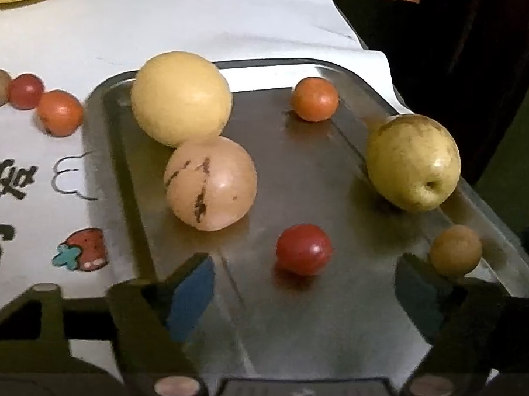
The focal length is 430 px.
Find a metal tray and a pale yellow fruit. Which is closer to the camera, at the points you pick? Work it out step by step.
Metal tray: at (341, 325), depth ~ 18.3 cm
Pale yellow fruit: at (182, 98), depth ~ 22.3 cm
Depths: 18.3 < 22.3
Closer to the camera: metal tray
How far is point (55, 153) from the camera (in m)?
0.23
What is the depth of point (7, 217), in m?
0.18
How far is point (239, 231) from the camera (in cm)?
21.4
